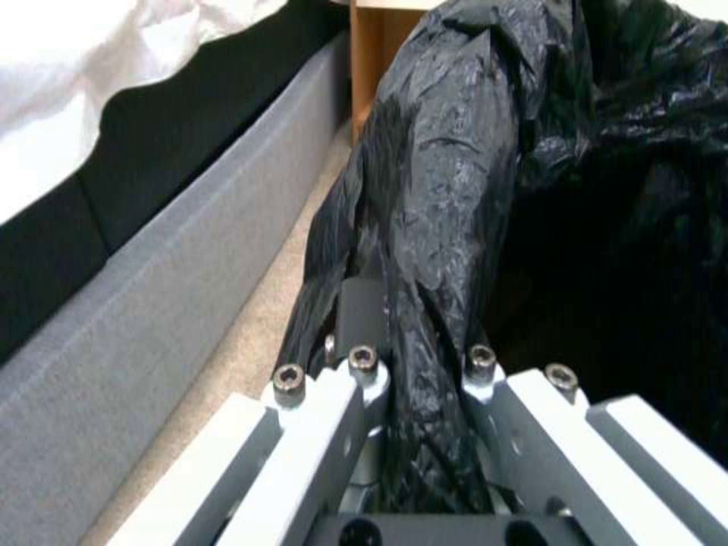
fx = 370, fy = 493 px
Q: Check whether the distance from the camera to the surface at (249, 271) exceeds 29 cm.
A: yes
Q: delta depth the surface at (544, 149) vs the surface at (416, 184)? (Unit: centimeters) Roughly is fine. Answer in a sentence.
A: Along the optical axis, the surface at (544, 149) is offset behind the surface at (416, 184) by 3 cm.
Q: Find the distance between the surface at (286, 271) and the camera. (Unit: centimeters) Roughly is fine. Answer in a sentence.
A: The surface at (286, 271) appears at a camera distance of 70 cm.
